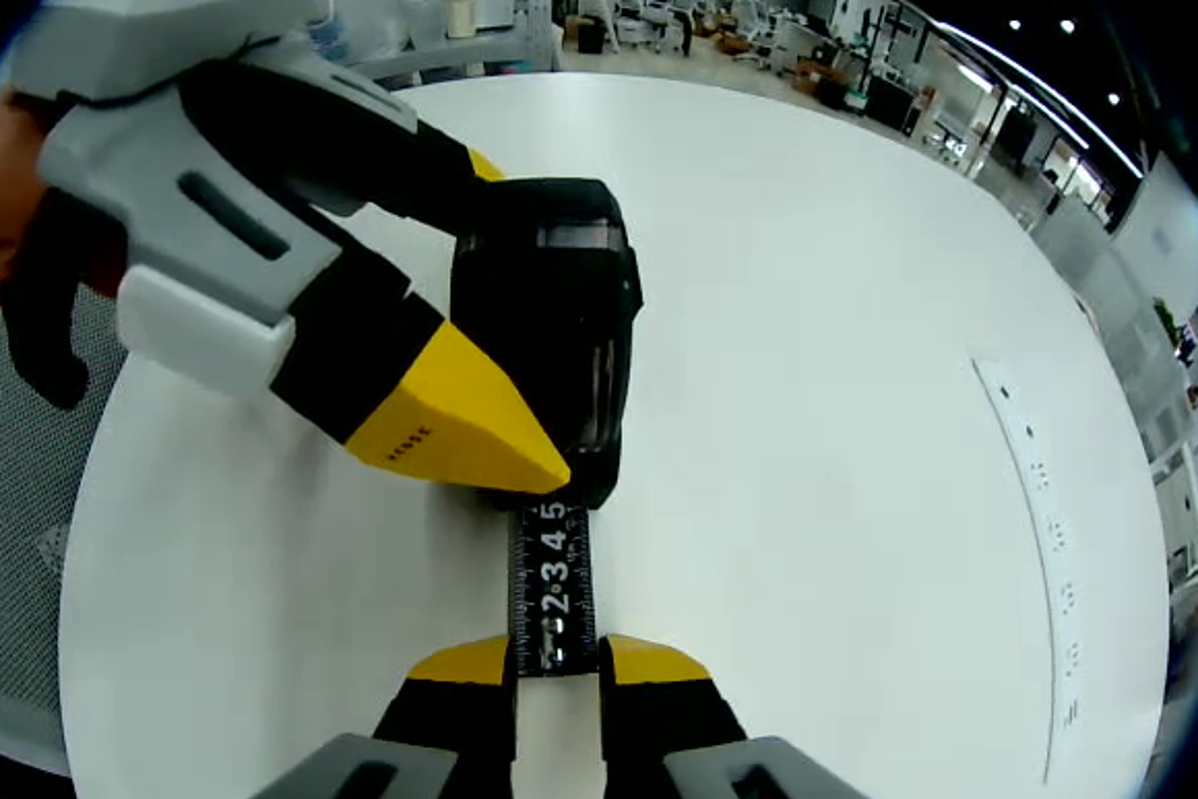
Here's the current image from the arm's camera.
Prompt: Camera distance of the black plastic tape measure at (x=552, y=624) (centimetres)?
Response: About 11.3 cm from the camera.

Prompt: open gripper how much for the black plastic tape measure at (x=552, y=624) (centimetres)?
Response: My estimate is 2.3 cm.

